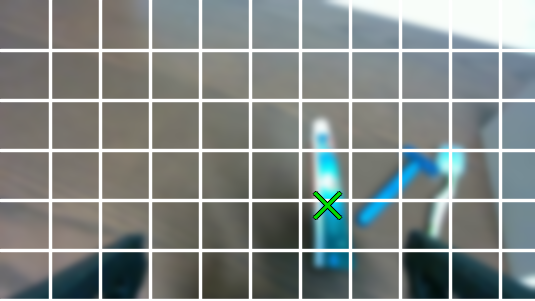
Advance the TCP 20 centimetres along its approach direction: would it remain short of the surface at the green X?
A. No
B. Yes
A. No
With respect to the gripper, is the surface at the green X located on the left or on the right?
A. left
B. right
B. right
